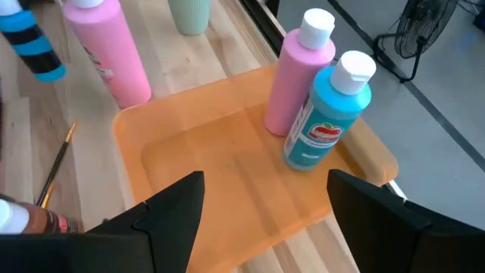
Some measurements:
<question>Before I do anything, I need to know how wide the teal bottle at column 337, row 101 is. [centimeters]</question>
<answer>About 4.5 cm.</answer>
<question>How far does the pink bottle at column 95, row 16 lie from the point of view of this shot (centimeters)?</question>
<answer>The pink bottle at column 95, row 16 sits about 21.9 cm away.</answer>
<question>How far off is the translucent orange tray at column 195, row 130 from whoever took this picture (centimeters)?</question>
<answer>Roughly 32.7 cm from the viewpoint.</answer>
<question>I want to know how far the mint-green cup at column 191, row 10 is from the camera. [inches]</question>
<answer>Its depth is about 14.7 in.</answer>
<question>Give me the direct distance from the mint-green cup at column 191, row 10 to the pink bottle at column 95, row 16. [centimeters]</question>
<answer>Around 18.2 cm, point to point.</answer>
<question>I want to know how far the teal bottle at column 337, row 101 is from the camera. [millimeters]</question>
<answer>About 195 mm.</answer>
